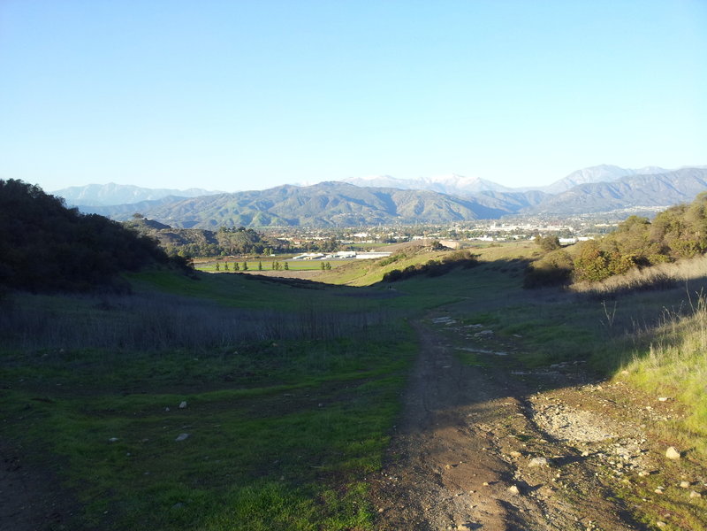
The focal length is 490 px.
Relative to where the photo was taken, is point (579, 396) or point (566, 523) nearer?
point (566, 523)

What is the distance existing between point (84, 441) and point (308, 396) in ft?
15.5

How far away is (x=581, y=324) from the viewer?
59.0ft

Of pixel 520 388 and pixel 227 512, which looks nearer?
pixel 227 512

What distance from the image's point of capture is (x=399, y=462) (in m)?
6.91

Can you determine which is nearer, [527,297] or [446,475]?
[446,475]

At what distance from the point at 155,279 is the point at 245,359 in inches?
1344

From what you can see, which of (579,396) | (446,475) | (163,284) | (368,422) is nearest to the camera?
(446,475)

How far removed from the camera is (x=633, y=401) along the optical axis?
953 centimetres

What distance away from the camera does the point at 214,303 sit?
38.0 m

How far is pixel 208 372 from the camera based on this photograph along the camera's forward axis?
44.2 feet

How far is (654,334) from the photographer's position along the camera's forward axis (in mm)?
12797

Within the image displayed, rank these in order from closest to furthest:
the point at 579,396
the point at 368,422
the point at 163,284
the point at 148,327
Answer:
the point at 368,422
the point at 579,396
the point at 148,327
the point at 163,284

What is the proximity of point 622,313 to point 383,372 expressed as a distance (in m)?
9.55

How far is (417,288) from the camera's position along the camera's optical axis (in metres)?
66.2

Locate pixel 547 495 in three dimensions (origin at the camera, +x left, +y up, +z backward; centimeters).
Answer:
(-233, -276, -587)

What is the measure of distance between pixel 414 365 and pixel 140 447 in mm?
8893

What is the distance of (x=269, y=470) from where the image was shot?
6.73 metres

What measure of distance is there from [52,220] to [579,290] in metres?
39.5

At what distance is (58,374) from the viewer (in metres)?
12.6

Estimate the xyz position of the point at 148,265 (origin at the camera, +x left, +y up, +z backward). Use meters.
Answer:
(20.75, 0.04, -49.25)

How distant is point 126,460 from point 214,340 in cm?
1061

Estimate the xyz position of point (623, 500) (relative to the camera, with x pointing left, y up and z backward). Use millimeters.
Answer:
(-3169, -2754, -5723)
